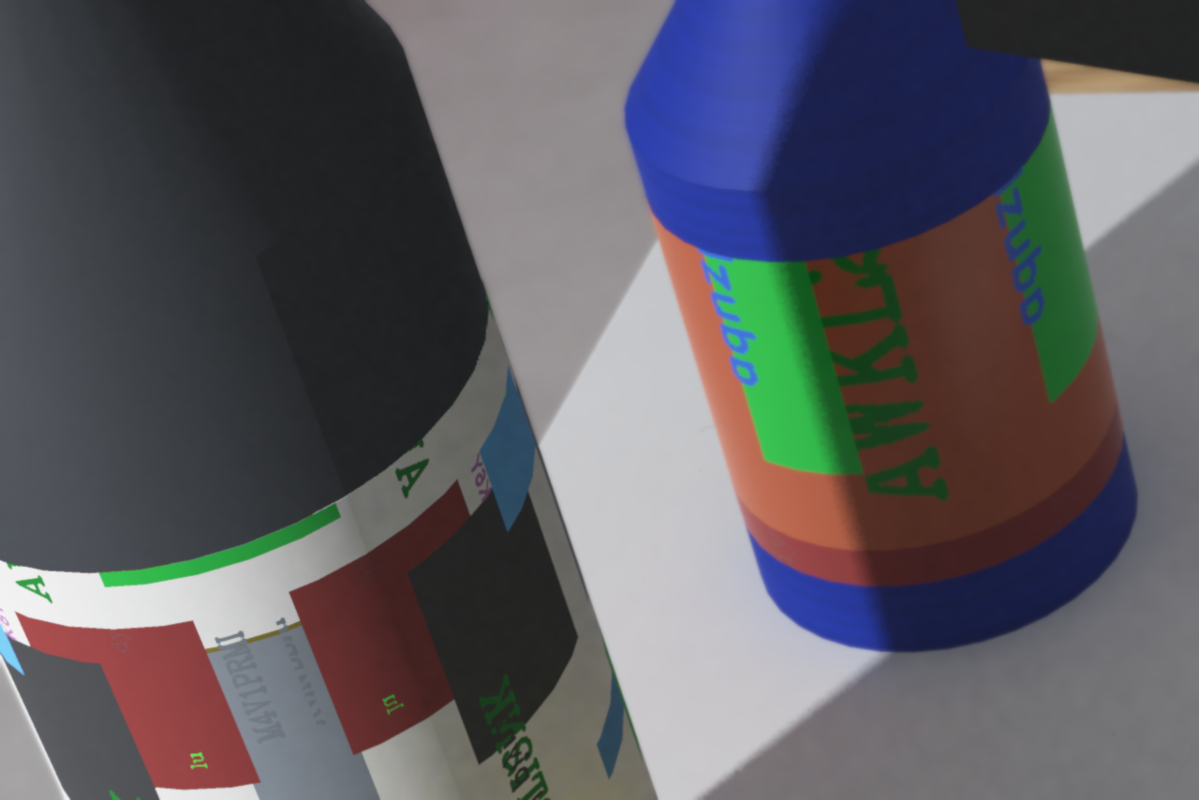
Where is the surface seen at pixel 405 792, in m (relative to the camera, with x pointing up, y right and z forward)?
(-0.050, -0.025, 0.475)

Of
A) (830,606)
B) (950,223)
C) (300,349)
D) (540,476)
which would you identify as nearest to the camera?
(300,349)

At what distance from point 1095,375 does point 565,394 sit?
131.7 cm

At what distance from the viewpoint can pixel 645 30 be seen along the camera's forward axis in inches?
87.45

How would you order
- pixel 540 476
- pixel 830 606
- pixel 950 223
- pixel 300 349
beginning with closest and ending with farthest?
pixel 300 349 → pixel 540 476 → pixel 950 223 → pixel 830 606

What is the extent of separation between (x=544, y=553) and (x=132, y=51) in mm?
96

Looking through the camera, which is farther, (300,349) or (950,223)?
(950,223)

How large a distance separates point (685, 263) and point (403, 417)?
160 millimetres

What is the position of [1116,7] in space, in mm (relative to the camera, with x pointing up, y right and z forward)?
(57, 75, 544)

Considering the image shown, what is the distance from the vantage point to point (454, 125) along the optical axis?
218.9cm

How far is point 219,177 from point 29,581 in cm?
6.2

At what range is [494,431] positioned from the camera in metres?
0.471

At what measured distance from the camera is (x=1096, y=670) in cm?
62.0

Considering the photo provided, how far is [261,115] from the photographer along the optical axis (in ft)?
1.417

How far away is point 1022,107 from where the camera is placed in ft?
1.942

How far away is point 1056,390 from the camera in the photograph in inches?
24.24

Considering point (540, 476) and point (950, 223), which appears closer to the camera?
point (540, 476)

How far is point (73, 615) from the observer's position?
0.458m

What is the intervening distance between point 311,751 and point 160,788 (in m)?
0.021

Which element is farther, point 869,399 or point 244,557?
point 869,399

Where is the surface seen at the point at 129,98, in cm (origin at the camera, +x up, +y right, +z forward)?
(3.4, -5.3, 42.5)

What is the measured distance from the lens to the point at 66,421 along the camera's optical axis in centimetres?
43.7

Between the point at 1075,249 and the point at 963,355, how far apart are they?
31 mm
